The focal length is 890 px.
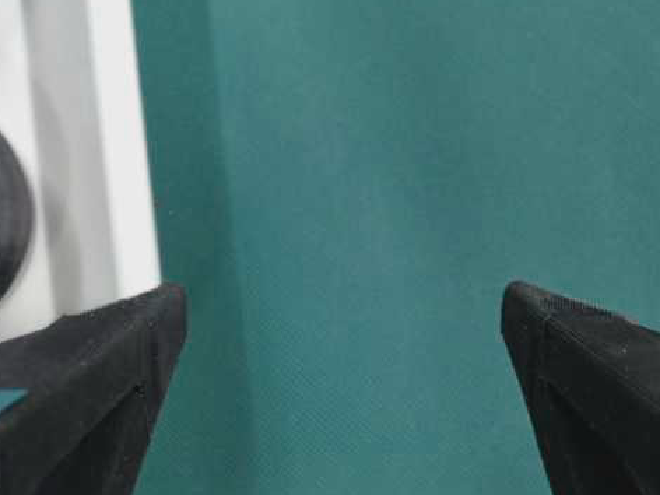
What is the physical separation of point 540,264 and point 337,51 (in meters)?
0.081

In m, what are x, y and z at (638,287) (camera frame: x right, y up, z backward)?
(0.083, -0.011, -0.240)

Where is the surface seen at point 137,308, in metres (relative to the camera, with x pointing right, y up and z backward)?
(-0.031, -0.010, -0.145)

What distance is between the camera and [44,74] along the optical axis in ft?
0.822

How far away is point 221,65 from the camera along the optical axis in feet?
0.815

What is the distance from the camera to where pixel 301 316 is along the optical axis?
0.243 meters

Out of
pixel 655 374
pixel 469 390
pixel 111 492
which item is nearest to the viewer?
pixel 655 374

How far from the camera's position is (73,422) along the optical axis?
117 millimetres

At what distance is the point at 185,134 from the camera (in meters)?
0.248

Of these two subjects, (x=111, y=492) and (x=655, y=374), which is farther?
(x=111, y=492)

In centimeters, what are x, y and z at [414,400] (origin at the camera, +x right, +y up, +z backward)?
(2.3, -4.2, -24.1)

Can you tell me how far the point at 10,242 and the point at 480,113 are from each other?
0.425ft

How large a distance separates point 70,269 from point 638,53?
16.7cm

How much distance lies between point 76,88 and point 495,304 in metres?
0.131

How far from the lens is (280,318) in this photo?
0.799ft

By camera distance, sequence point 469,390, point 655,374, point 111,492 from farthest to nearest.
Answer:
point 469,390
point 111,492
point 655,374

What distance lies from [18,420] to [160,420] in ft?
0.477

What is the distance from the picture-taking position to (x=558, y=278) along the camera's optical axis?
9.49 inches

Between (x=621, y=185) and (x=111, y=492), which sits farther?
(x=621, y=185)

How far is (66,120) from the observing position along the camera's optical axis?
0.249 meters

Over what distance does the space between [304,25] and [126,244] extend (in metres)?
0.084

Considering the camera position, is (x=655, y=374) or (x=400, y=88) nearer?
(x=655, y=374)

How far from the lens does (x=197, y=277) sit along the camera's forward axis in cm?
24.5
